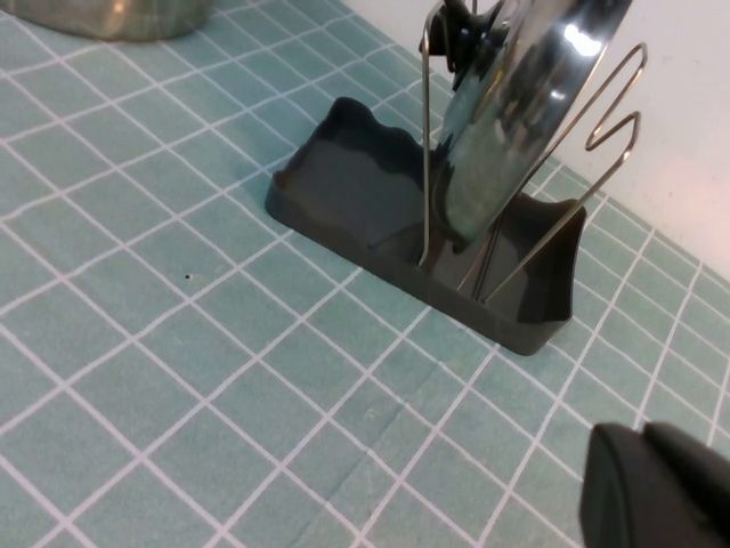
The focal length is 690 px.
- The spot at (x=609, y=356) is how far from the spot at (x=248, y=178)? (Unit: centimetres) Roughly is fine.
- ~27 cm
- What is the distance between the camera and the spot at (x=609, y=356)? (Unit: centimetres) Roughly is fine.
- ~47 cm
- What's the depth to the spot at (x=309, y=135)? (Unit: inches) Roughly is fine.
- ~20 in
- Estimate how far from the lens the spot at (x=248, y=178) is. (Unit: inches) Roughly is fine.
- ~18 in
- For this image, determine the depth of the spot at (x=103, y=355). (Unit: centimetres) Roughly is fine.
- ~33 cm
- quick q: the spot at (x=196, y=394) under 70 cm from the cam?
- yes
